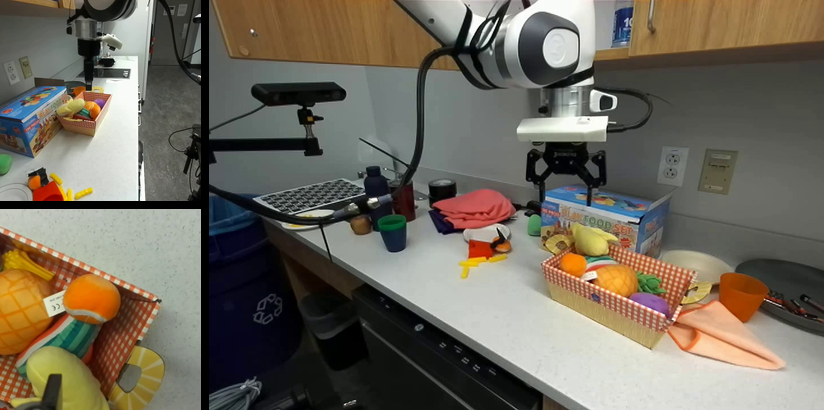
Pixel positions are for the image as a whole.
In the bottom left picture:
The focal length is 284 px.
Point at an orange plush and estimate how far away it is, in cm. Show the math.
Location: (92, 297)
Endpoints: (67, 287), (117, 312)
Apparent span = sqrt((117 - 67)**2 + (312 - 287)**2) = 56 px
True span ~ 5.0 cm
Depth = focal length * true span / apparent span = 284 * 5.0 / 56 = 25.4 cm
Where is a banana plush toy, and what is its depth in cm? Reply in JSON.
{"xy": [80, 394], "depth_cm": 26.8}
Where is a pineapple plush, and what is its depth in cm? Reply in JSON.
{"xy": [12, 313], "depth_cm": 28.3}
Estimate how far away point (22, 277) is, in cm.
29.5
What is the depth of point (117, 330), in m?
0.337
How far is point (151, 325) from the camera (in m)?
0.389
